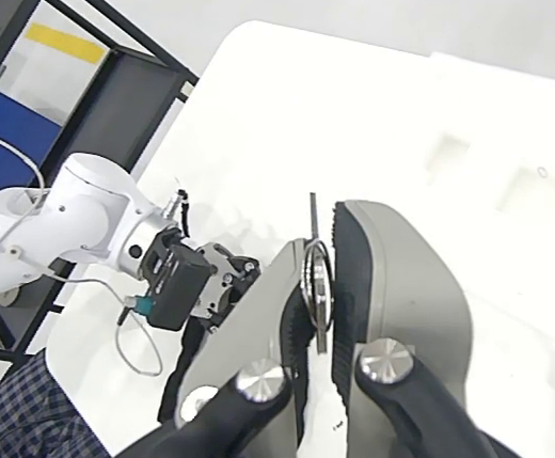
* **the small metal key at (317, 279)/the point at (471, 52) closer to camera:** the small metal key at (317, 279)
* **the point at (310, 449) behind the point at (297, 264) (depth):** 0.37 m
* **lens-to-point at (534, 147) distance:** 0.43 m
* **nearer of the point at (201, 327) and the point at (79, 311):** the point at (201, 327)
* **the point at (477, 238) camera distance:** 0.43 m
* **measured distance the point at (310, 449) to the small metal key at (317, 279):** 0.43 m
